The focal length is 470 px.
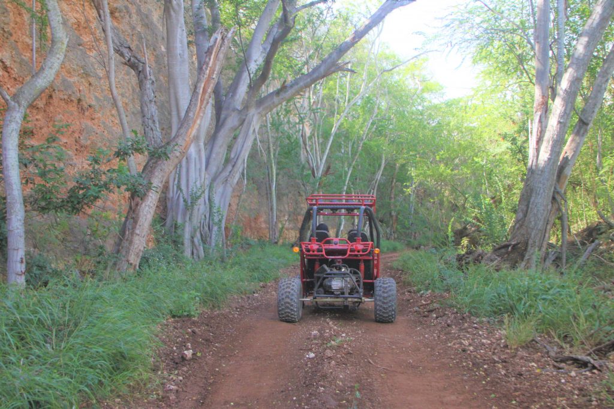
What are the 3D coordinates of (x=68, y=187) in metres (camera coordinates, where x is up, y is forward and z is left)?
(0.41, 11.47, 5.81)

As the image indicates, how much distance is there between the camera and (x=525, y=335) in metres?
5.79

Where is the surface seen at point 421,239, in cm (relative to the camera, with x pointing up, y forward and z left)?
(-217, 2934, -713)

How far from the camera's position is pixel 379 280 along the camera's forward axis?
7574mm

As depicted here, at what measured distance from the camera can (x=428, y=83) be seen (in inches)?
1273

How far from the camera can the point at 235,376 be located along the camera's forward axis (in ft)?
17.1

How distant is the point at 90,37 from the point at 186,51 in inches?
175

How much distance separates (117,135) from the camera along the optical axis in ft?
45.9

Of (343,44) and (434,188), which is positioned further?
(434,188)

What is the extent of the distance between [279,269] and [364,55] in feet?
52.6

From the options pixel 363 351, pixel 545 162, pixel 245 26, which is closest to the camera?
pixel 363 351

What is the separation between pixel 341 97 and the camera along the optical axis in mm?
27641

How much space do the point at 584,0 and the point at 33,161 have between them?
43.1ft

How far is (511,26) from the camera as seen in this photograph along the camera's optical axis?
1265cm

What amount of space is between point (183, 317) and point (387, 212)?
113 ft

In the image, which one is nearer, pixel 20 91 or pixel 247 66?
pixel 20 91

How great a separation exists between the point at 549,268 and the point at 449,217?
12321 millimetres

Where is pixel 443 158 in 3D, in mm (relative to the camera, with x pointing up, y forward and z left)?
(2514, 25953, -7526)

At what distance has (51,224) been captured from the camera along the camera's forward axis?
9250 millimetres

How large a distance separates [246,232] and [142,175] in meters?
16.3

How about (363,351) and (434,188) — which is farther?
(434,188)

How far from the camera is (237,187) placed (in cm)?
2481

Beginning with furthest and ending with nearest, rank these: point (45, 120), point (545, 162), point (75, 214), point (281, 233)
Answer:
point (281, 233), point (45, 120), point (545, 162), point (75, 214)
